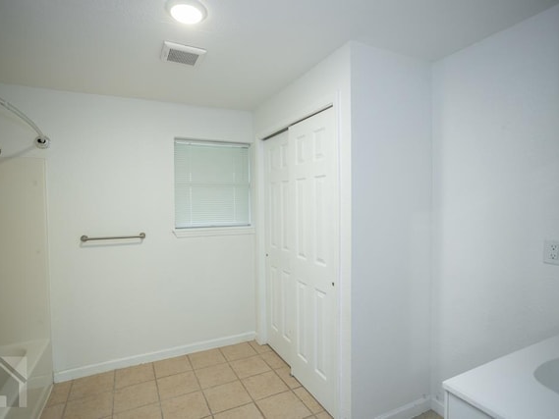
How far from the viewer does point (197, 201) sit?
2.86 metres

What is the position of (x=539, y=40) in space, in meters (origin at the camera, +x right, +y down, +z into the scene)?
(1.31, -0.85, 1.51)

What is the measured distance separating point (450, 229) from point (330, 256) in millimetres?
787

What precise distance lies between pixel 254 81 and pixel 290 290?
1.70 m

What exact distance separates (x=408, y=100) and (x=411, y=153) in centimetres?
34

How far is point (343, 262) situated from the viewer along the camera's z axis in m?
1.77

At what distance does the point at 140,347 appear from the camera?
2.57 m

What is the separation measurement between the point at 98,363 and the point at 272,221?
1912 millimetres

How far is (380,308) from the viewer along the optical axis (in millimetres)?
1807

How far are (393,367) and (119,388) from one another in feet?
6.63

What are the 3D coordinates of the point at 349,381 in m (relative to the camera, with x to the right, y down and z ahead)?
(0.41, 1.01, 1.73)

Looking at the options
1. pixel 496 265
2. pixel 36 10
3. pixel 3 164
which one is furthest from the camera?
pixel 3 164

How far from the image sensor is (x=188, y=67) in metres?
1.96

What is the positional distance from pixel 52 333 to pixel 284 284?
1896 millimetres

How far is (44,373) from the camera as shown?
2.09 meters

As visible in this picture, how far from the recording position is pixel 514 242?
5.31 feet

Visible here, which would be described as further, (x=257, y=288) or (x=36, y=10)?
(x=257, y=288)

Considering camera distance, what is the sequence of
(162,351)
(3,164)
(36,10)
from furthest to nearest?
1. (162,351)
2. (3,164)
3. (36,10)

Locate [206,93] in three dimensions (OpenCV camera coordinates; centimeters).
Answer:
(-62, -98, 245)

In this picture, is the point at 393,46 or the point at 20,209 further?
the point at 20,209

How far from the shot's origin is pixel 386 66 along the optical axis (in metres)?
1.80

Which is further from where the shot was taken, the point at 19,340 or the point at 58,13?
the point at 19,340

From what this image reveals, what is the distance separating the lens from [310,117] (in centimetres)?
208
